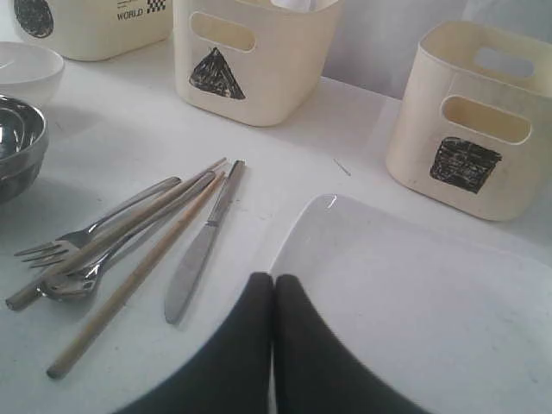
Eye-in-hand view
jaw tips to the knife seen at (201,246) forward along the tool axis = 9 in
left or right from the jaws to the knife seen at (201,246) = Left
